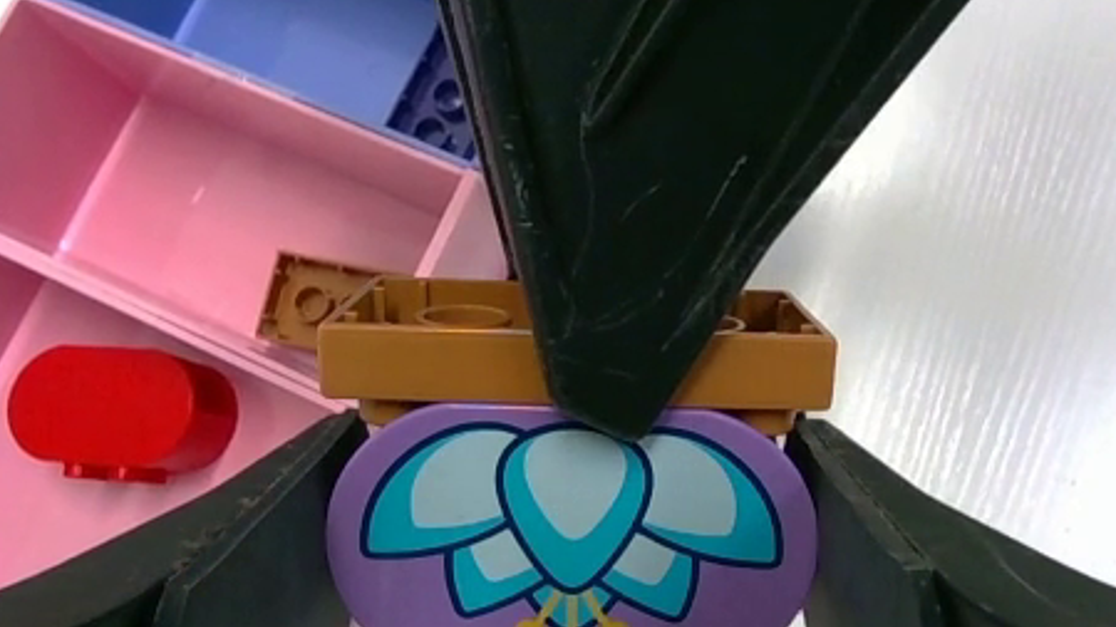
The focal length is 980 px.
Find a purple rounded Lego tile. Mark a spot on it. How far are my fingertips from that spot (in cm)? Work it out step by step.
Where the fingertips would meet: pixel (577, 442), depth ≈ 14.9 cm
Purple rounded Lego tile: pixel (509, 543), depth ≈ 12.3 cm
Forward = object depth - fingertip depth = 12.3 - 14.9 = -2.6 cm
Right of the fingertips ≈ -0.7 cm
Down from the fingertips ≈ 1.0 cm
Straight-line distance = √(forward² + right² + down²) = √((-2.6)² + (-0.7)² + 1.0²) = 2.9 cm
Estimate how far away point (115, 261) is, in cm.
35.2
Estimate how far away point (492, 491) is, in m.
0.12
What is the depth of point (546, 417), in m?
0.12
